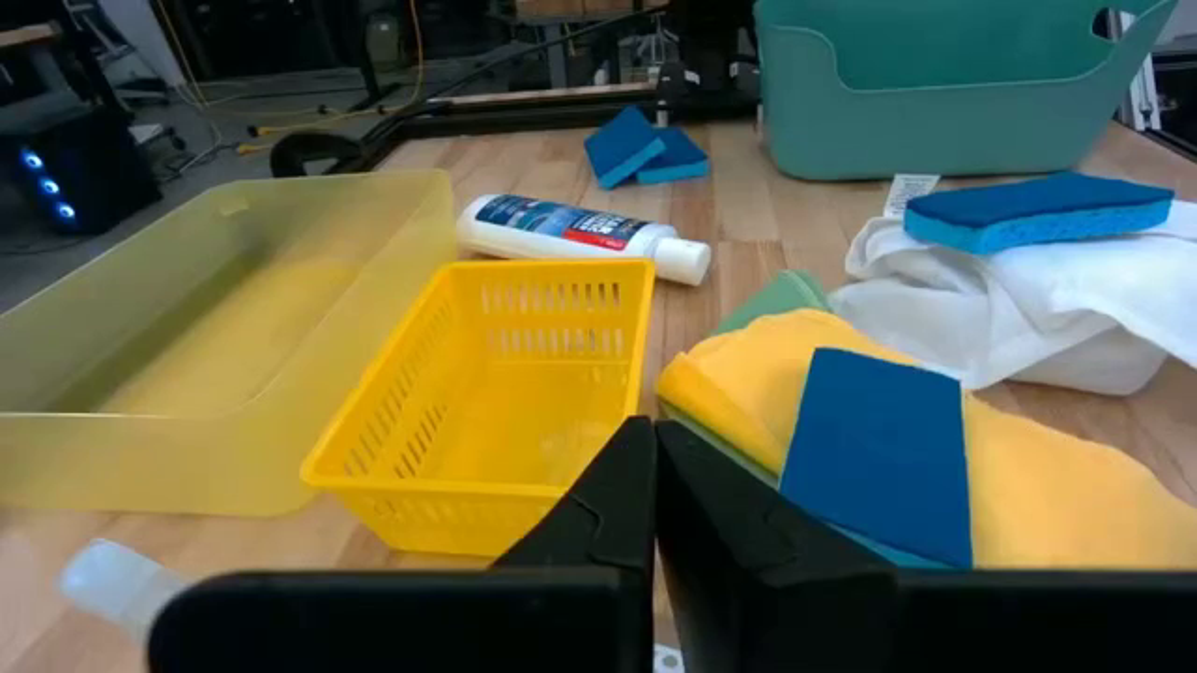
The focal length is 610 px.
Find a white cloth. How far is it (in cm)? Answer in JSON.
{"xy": [1067, 315], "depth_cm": 26.1}
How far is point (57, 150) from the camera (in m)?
2.642
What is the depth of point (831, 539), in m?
0.064
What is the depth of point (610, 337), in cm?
32.4
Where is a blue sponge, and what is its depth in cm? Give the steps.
Location: (625, 143)
Edges: (592, 168), (649, 126)
Size in the image = sqrt((649 - 592)^2 + (168 - 126)^2) = 71 px
True size: about 6.3 cm
Depth = focal length * true size / size in the image = 610 * 6.3 / 71 = 54.1 cm
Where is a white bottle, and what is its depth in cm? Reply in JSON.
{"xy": [517, 227], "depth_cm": 41.5}
